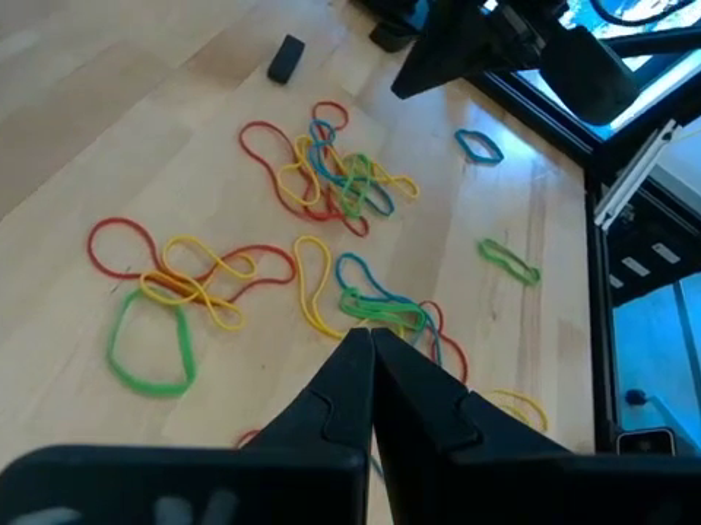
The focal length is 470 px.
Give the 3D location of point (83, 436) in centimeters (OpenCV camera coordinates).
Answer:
(-13.4, 8.8, 22.6)

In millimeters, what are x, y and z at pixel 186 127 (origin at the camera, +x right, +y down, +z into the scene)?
(-128, -105, 358)

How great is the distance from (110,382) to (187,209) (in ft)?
0.428

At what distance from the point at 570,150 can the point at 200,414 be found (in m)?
0.622

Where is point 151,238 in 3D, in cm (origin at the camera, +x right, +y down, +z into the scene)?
(-13.0, -1.6, 29.8)

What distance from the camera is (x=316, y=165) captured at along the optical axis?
0.413 m

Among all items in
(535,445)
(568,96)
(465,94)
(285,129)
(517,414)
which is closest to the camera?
(535,445)

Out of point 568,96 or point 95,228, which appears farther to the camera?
point 95,228

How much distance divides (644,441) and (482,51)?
1.089 ft

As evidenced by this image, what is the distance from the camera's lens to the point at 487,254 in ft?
1.555

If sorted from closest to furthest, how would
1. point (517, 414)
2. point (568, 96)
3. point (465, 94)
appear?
point (568, 96) < point (517, 414) < point (465, 94)

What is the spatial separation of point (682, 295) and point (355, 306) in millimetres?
2882

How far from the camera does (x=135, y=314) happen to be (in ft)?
0.882

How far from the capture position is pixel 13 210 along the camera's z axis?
26.0cm

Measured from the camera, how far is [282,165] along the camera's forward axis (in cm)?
39.2

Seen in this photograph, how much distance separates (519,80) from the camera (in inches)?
26.34

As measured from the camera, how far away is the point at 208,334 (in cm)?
28.6

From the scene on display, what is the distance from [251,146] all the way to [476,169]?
0.892 ft

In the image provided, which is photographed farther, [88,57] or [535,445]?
[88,57]

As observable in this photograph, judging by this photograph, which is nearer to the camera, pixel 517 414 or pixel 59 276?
pixel 59 276

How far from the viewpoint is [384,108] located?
1.675 ft

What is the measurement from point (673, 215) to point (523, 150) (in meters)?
0.265

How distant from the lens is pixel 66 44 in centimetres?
33.7
